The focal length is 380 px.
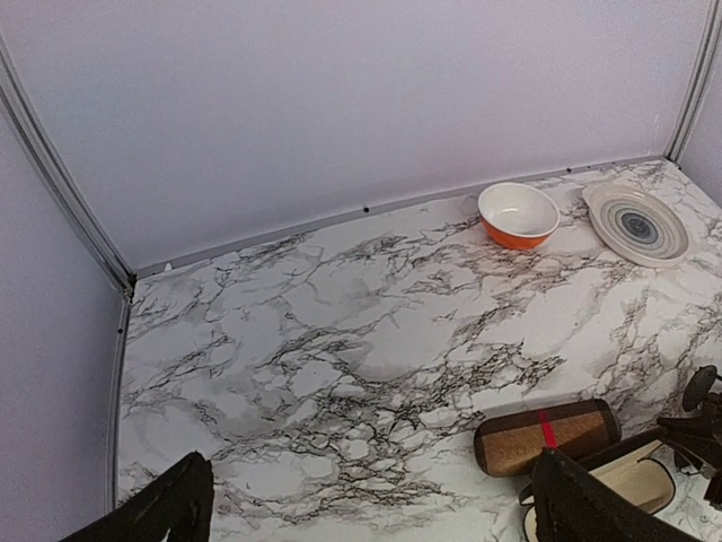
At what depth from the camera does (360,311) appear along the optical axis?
475mm

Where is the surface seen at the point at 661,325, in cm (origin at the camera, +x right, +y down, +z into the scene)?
(39.4, 6.3, 40.6)

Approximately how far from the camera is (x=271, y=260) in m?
0.55

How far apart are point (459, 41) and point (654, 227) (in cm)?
43.2

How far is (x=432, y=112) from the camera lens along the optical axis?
1.720 ft

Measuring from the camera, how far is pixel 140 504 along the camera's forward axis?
0.208ft

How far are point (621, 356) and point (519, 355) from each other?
0.14 m

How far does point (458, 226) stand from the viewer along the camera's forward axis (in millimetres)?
559

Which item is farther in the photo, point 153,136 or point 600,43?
point 600,43

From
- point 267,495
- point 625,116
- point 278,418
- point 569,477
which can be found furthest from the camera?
point 625,116

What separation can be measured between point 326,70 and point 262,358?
0.37 meters

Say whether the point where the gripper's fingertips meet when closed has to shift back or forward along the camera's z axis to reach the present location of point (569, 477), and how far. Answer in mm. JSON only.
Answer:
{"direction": "back", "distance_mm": 20}

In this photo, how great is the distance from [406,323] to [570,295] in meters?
0.22

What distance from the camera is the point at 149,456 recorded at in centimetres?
36.2

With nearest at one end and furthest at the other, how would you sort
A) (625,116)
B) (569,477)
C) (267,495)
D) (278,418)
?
(569,477) → (267,495) → (278,418) → (625,116)

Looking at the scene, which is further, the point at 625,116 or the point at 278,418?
the point at 625,116

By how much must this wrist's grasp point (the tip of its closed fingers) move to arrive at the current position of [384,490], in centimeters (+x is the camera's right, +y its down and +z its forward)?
(1.5, 15.1, 23.8)

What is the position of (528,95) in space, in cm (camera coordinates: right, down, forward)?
(26.0, -29.6, 53.2)

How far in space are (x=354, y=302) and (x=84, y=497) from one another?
43.7cm

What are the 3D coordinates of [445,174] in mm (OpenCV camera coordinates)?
(129, -174, 614)

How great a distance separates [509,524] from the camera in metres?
0.29

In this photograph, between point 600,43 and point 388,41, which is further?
point 600,43

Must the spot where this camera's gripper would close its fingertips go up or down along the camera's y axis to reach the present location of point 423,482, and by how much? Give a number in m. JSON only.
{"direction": "down", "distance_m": 0.145}

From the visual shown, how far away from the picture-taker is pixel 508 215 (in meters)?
0.53

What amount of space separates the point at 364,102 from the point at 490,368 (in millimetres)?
382

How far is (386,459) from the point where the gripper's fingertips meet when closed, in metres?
0.29

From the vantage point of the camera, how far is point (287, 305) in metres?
0.49
